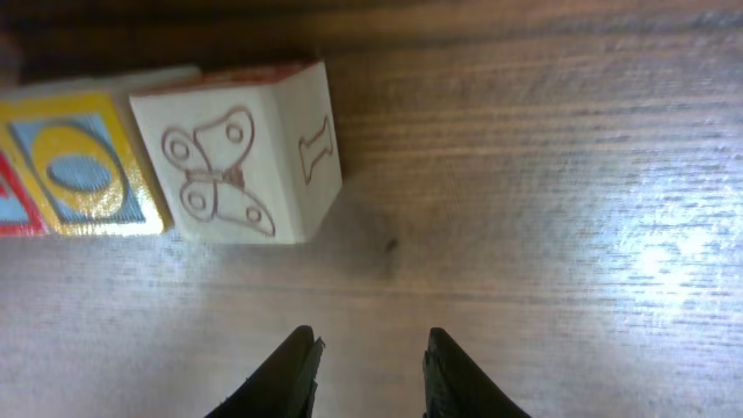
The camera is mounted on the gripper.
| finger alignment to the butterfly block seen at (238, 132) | Left: 2.2 cm, up: 5.6 cm. |
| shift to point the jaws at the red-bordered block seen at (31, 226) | Left: 7.7 cm, up: 3.2 cm. |
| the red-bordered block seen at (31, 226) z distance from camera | 8.5 cm. |
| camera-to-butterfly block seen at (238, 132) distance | 6.6 cm. |
